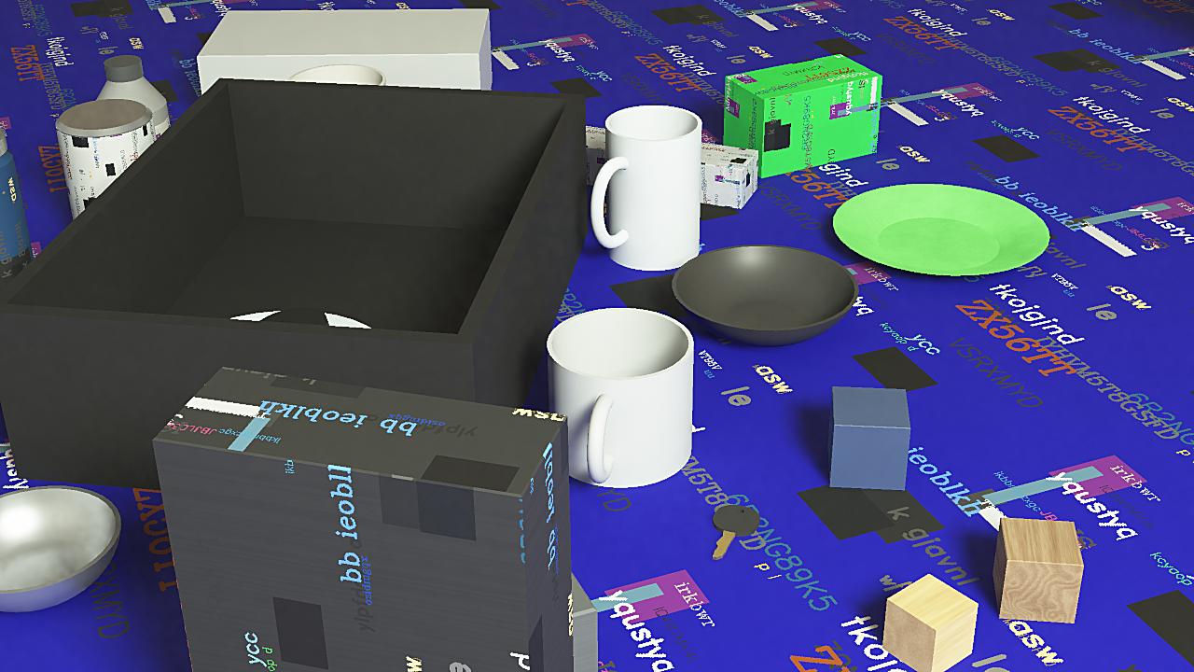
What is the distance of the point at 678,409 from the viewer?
0.992 m

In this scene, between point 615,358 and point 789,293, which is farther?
point 789,293

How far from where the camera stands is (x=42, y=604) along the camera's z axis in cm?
87.9

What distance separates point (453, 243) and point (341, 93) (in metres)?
0.148

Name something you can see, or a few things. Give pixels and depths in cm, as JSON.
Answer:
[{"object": "bowl", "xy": [765, 293], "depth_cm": 121.1}]

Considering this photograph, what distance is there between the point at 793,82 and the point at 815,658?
26.69 inches

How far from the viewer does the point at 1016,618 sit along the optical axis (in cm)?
88.4

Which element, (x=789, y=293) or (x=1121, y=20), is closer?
(x=789, y=293)

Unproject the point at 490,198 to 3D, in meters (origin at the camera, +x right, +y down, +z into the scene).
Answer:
(-0.087, -0.112, 1.305)

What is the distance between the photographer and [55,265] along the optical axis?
102.5cm

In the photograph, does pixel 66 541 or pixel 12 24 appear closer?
pixel 66 541

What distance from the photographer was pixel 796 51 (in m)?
1.698

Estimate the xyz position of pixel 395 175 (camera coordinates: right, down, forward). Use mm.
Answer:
(-163, -130, 1309)

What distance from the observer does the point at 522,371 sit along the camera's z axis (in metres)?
1.076

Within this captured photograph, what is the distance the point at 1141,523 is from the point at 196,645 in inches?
22.19

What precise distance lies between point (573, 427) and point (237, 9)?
1034 mm

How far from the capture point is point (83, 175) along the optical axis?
1.251 meters

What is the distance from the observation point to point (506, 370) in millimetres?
1019
